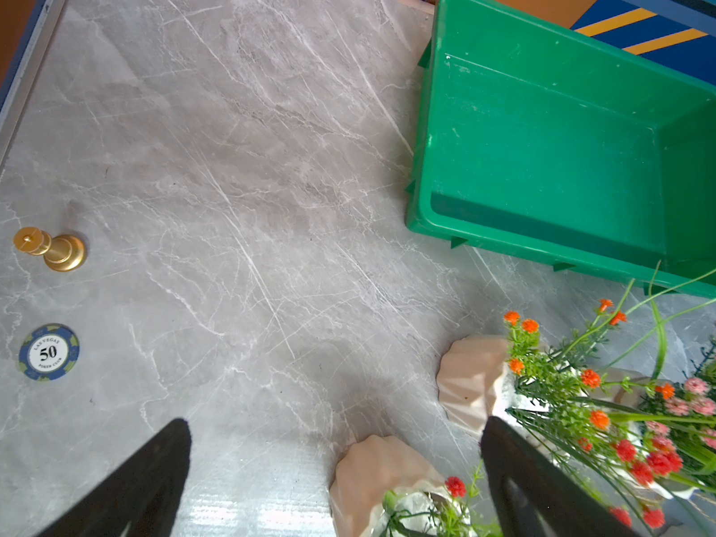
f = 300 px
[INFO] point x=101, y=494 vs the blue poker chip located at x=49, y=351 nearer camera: point x=101, y=494
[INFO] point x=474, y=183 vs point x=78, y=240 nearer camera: point x=78, y=240
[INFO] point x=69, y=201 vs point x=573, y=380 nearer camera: point x=573, y=380
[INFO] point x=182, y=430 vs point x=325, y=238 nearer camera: point x=182, y=430
